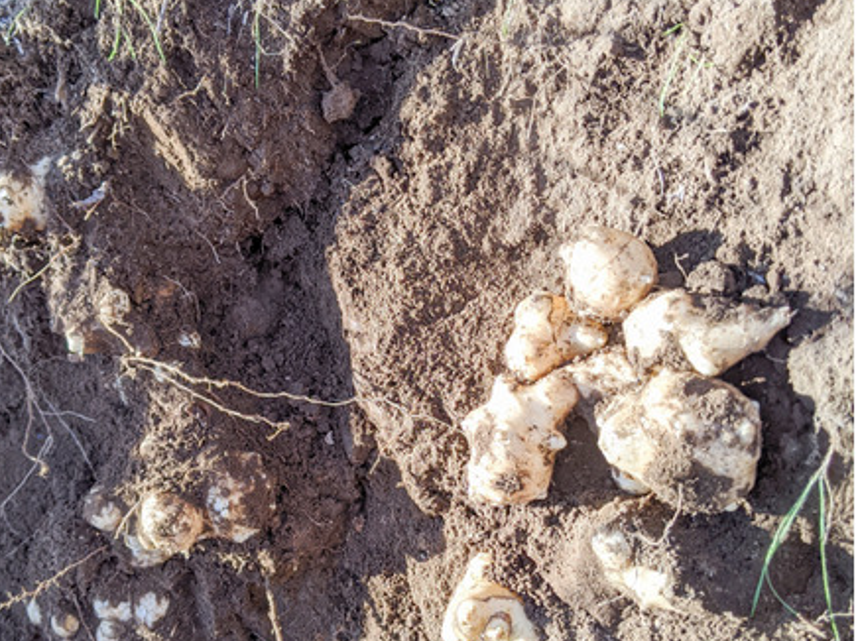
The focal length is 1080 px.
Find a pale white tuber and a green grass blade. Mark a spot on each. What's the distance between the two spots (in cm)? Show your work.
Pale white tuber: pixel (683, 441), depth ~ 46.6 cm
Green grass blade: pixel (784, 535), depth ~ 46.9 cm
Offset across the image ~ 6.0 cm
Depth offset = 46.9 - 46.6 = 0.3 cm
Total distance = sqrt(offset across the image**2 + depth offset**2) = sqrt(6.0**2 + 0.3**2) = 6.0 cm
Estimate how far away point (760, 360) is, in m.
0.48
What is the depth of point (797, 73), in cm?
48.2
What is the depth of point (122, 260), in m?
0.58
